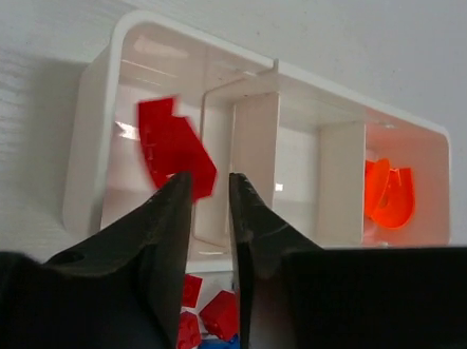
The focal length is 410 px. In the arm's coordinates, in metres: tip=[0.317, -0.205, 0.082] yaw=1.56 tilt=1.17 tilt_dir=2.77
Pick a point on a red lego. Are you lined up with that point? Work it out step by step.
Red lego: at (168, 142)
Going straight down, the gripper lands at: (121, 187)
Offset right in the image: about -0.005 m (measured parallel to the ground, though from here the point appears right of the landing spot)
Offset up in the image: about 0.017 m
Image right, in the arm's axes = (cos(yaw), sin(yaw)) = (cos(1.56), sin(1.56)) = (0.011, 1.000)
Image up, in the arm's axes = (-sin(yaw), cos(yaw)) = (-1.000, 0.011)
Move = offset right * image right + offset up * image up = -0.005 * (0.011, 1.000) + 0.017 * (-1.000, 0.011) = (-0.017, -0.005) m
Target = tip + move = (0.317, -0.205) + (-0.017, -0.005) = (0.300, -0.210) m
Length of the move = sqrt((-0.017)^2 + (-0.005)^2) = 0.018 m
Lined up (within 0.02 m)? 0.018 < 0.02, so yes
